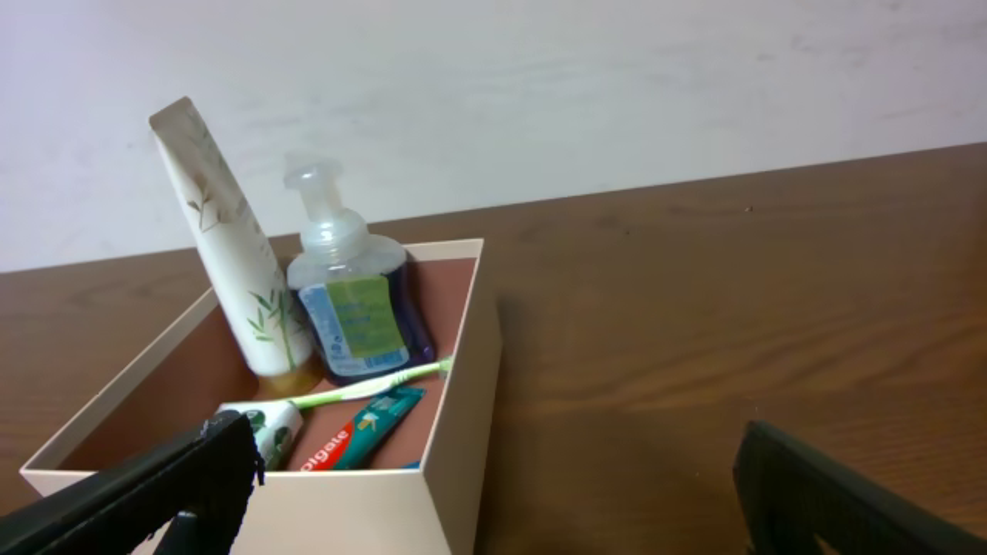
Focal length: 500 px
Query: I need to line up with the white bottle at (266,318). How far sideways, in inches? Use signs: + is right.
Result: -5.8
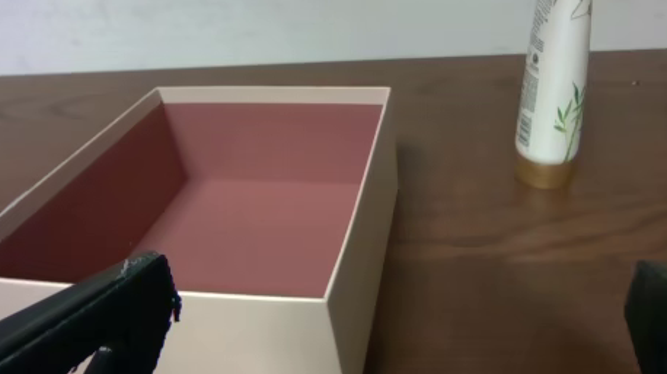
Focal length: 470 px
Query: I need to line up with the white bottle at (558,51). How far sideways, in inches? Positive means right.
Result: +4.3
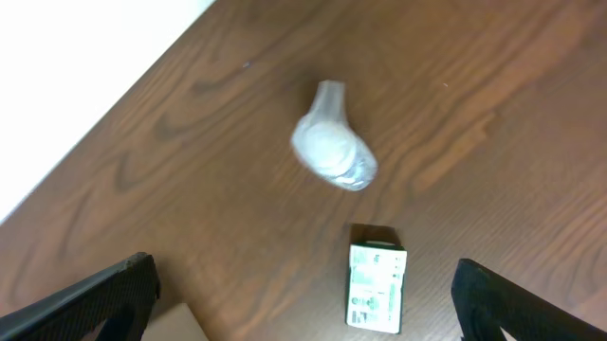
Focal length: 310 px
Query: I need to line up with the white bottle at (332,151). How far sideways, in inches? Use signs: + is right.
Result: +0.8
